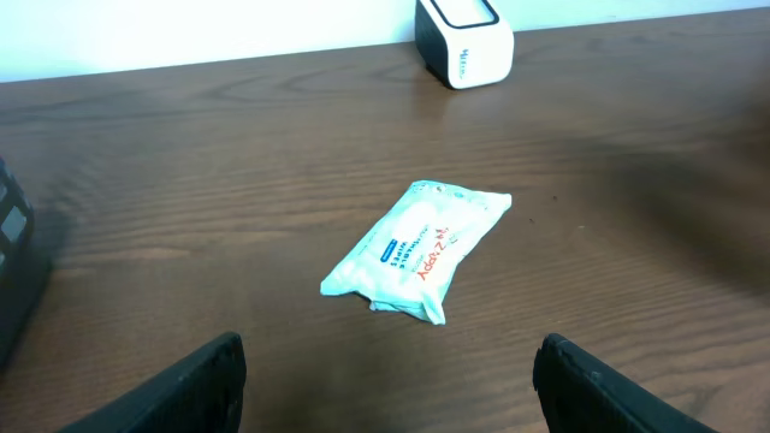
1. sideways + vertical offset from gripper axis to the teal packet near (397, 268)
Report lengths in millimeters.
Go 7mm to the right and 64mm down.
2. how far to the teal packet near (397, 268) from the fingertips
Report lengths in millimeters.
The gap is 149mm.
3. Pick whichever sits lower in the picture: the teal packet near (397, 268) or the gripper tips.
In the picture, the gripper tips appear lower than the teal packet near (397, 268).
